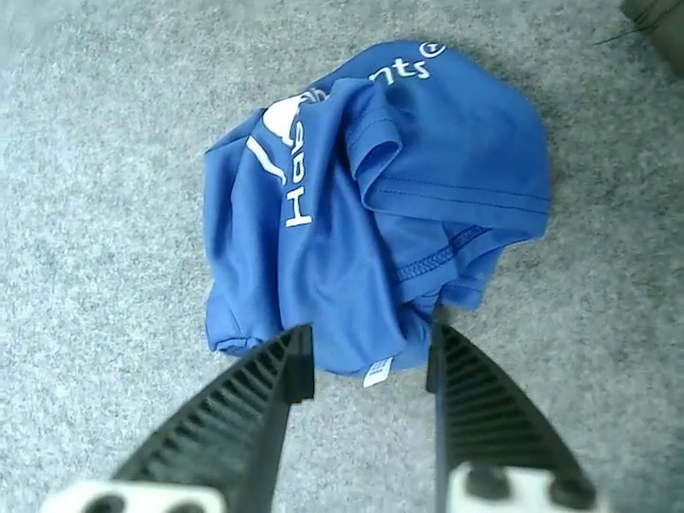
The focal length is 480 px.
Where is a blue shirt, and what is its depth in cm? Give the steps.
Position in the image: (373, 215)
Edges: (203, 213), (547, 213)
Apparent size = 547 - 203 = 344 px
True size: about 17.8 cm
Distance = focal length * true size / apparent size = 480 * 17.8 / 344 = 24.8 cm
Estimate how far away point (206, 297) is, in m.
0.311
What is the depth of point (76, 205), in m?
0.332
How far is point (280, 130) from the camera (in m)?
0.254
